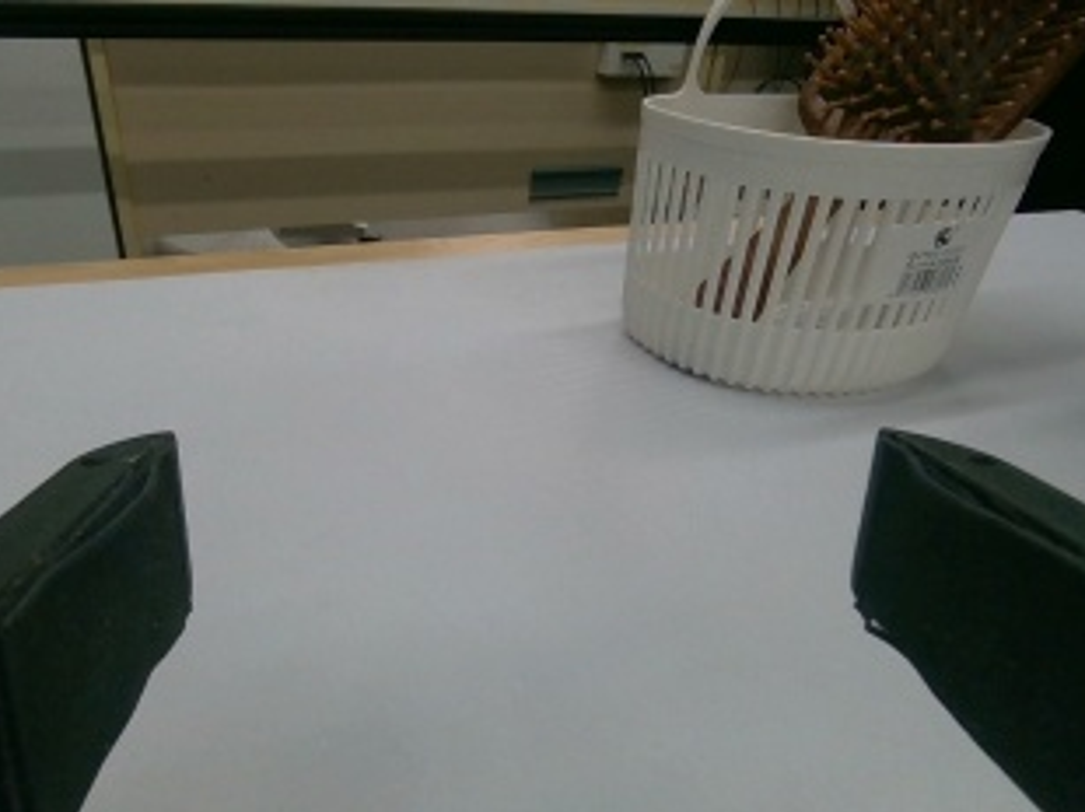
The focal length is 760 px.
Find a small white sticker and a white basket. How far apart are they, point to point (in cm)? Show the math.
Small white sticker: at (932, 271), depth ~ 28.4 cm
White basket: at (817, 264), depth ~ 27.8 cm
Gap across the image ~ 4.7 cm
Depth gap = 28.4 - 27.8 = 0.6 cm
Distance = sqrt(gap across the image**2 + depth gap**2) = sqrt(4.7**2 + 0.6**2) = 4.7 cm
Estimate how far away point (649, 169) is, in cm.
30.9
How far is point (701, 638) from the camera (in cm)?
19.6
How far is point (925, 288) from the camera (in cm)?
28.9
